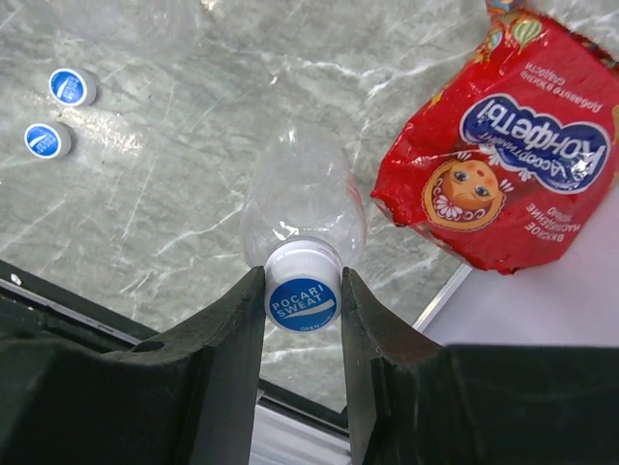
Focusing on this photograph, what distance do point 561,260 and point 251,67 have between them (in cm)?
33.2

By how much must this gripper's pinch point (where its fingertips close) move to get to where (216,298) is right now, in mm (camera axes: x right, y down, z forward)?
(-98, 52, 242)

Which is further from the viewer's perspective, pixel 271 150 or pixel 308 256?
pixel 271 150

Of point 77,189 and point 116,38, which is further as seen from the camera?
point 77,189

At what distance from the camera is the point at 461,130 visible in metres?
0.318

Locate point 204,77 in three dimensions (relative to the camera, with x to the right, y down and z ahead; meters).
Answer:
(-0.095, -0.129, 0.322)

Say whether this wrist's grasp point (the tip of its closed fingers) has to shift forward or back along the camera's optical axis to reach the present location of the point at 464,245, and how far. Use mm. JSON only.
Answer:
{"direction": "forward", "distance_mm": 187}

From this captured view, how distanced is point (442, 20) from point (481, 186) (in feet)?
0.478

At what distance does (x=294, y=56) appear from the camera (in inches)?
12.70

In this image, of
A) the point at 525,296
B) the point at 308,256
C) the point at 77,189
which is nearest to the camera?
the point at 308,256

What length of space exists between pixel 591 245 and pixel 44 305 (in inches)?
20.77

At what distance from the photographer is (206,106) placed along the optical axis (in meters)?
0.329

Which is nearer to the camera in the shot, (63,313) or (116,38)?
(116,38)

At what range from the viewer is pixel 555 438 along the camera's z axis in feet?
0.095

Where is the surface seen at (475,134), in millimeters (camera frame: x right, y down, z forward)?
(133, -80, 317)

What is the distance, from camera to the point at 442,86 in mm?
342

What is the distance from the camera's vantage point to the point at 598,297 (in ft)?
1.005

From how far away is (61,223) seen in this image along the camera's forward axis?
1.154 feet

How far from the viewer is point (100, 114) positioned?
0.324m

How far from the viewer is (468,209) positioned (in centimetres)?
32.0

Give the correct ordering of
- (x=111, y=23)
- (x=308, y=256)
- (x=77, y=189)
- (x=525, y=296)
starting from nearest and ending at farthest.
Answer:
(x=308, y=256)
(x=111, y=23)
(x=77, y=189)
(x=525, y=296)

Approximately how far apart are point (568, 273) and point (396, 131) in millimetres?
202

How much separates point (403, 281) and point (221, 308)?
0.327 m

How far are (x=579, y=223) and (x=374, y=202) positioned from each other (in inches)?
7.35

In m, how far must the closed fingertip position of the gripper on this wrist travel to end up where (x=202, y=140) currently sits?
0.234

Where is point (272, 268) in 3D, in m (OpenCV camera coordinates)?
(-0.016, 0.014, 0.141)

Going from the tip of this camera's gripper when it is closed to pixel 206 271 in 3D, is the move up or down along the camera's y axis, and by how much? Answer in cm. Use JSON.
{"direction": "down", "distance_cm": 2.3}
